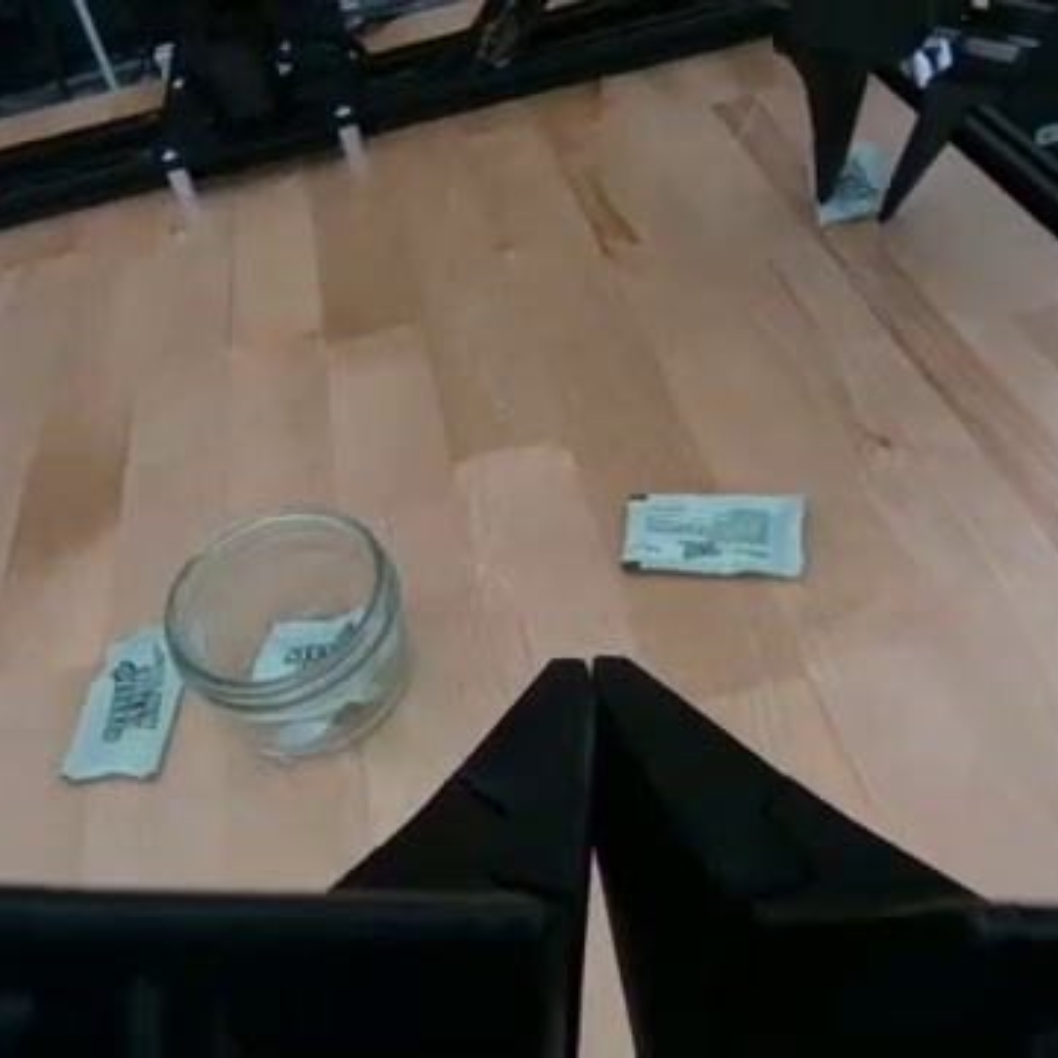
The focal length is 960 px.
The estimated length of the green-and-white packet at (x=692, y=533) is 0.06 m.
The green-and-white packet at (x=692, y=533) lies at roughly 0.34 m from the camera.
